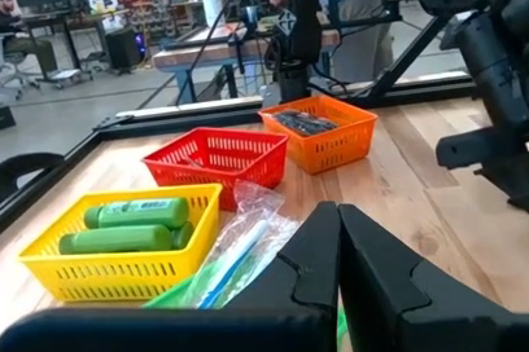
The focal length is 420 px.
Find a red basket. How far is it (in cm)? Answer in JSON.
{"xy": [213, 155], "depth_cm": 58.1}
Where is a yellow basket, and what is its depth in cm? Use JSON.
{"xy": [116, 276], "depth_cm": 34.3}
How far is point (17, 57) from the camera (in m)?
4.087
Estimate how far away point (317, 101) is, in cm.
64.6
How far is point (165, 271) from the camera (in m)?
0.336
